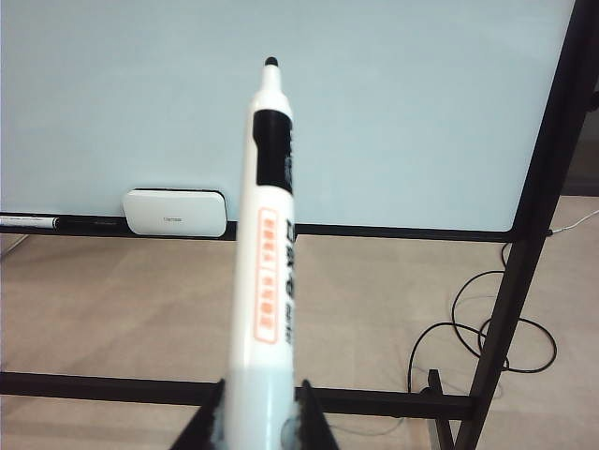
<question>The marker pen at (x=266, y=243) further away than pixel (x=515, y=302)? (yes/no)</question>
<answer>No.</answer>
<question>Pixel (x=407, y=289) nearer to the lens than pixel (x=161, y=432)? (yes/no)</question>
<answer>No.</answer>
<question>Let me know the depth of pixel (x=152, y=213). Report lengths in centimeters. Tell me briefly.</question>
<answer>Looks like 54.4 centimetres.</answer>
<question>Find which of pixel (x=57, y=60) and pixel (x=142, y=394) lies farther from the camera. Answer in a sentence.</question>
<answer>Pixel (x=142, y=394) is more distant.</answer>
